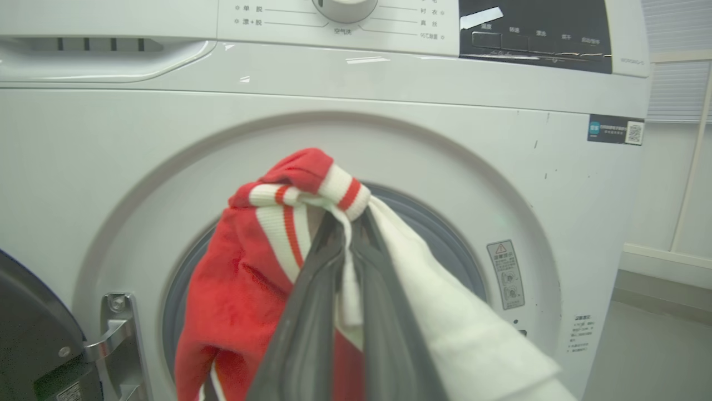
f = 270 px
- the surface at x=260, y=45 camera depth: 8.4 in
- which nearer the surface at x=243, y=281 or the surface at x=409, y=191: The surface at x=243, y=281
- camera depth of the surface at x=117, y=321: 10.0 in
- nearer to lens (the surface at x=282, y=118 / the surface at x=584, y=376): The surface at x=282, y=118
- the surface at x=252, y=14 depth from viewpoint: 8.3 in
